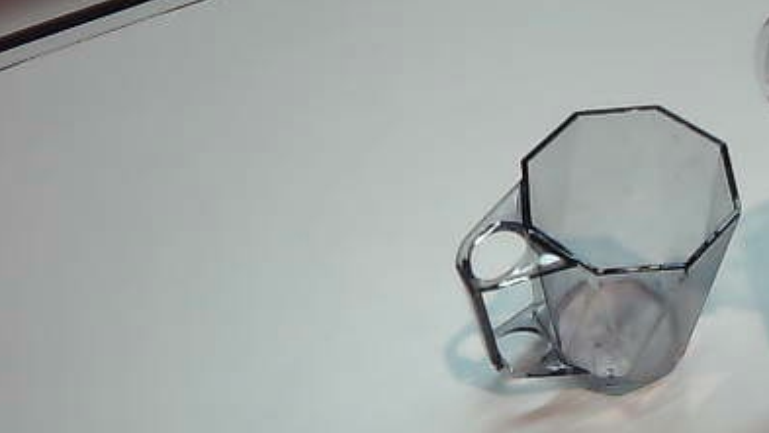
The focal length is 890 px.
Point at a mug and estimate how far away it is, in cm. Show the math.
Pixel: (625, 202)
Endpoints: (540, 375), (653, 106)
Size in pixels = sqrt((653 - 540)^2 + (375 - 106)^2) = 292 px
True size: about 12.5 cm
Depth = focal length * true size / size in pixels = 890 * 12.5 / 292 = 38.1 cm
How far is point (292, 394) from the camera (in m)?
0.401
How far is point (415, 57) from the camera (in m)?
0.510
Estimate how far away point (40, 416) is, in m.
0.402
